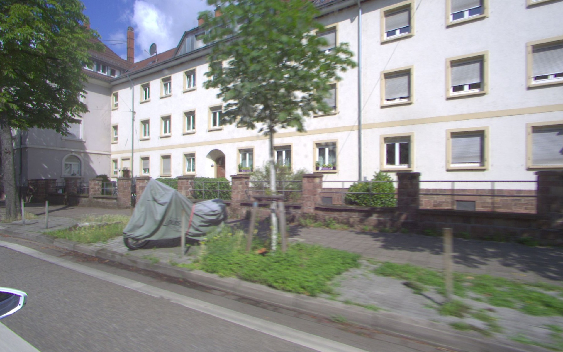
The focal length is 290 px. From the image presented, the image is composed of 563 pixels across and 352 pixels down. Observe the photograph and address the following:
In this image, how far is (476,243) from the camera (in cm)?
655

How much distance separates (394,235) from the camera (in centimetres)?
754

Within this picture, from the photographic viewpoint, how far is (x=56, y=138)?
23117 millimetres

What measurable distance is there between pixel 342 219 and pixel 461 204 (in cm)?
682

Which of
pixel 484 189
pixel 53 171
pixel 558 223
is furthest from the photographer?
pixel 53 171

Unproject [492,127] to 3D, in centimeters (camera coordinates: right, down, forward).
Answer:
(850, -211, 1161)

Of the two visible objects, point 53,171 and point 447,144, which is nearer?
point 447,144

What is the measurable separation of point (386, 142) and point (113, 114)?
24.7 meters

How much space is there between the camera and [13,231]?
900cm

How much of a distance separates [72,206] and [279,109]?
1671 cm

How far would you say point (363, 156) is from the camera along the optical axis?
14.4m

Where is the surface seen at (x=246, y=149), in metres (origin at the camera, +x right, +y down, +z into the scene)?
(-2.28, -1.95, 18.33)

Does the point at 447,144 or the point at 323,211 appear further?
the point at 447,144

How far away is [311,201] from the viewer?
364 inches

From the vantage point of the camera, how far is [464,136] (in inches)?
481

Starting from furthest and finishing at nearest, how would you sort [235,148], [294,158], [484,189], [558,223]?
1. [235,148]
2. [294,158]
3. [484,189]
4. [558,223]

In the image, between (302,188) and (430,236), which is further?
(302,188)

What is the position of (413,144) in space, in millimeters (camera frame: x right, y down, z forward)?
(6021, -1622, 13124)

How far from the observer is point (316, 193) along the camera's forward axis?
916 cm

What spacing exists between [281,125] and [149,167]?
71.1 ft

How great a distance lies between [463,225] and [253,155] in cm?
1302

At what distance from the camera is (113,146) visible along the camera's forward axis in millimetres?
26636

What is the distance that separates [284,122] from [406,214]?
191 inches
